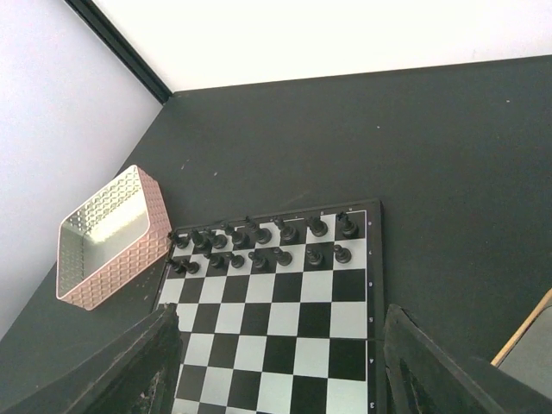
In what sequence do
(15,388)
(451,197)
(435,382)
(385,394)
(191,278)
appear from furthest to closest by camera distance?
(15,388), (191,278), (451,197), (385,394), (435,382)

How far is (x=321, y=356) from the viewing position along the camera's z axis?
0.951 ft

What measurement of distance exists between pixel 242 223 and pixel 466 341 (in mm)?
260

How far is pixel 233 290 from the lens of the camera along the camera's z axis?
1.213 feet

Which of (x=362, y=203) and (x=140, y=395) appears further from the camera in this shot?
(x=362, y=203)

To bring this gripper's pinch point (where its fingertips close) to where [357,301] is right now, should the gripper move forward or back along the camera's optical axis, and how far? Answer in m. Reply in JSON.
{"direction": "forward", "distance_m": 0.206}

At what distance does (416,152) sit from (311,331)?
225 mm

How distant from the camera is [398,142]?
39.3 centimetres

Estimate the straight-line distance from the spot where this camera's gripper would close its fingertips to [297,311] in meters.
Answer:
0.24

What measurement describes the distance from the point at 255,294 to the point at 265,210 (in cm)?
11.9

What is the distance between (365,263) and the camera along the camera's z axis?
0.32 meters

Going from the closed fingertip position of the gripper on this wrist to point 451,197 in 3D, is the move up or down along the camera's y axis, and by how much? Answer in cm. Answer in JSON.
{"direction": "up", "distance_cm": 4.3}

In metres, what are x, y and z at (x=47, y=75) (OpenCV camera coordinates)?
(-0.417, -0.246, 0.620)

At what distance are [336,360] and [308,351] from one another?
0.089 feet

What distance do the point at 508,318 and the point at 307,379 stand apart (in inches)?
6.52

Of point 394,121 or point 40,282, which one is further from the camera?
point 40,282

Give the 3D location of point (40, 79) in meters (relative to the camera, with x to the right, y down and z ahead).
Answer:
(-0.426, -0.235, 0.611)

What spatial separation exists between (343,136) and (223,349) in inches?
11.51

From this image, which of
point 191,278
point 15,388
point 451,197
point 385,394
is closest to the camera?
point 385,394

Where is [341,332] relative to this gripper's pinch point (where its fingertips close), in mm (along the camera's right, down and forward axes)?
(57, 75, 198)

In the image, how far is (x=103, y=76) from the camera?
69.9 cm

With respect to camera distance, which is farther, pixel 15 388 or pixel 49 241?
pixel 49 241

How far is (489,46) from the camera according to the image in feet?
1.32

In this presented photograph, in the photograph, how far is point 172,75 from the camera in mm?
731

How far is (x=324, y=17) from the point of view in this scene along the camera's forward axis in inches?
18.10

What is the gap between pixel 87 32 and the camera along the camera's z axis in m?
0.66

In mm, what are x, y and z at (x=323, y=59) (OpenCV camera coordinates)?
(80, -231, 523)
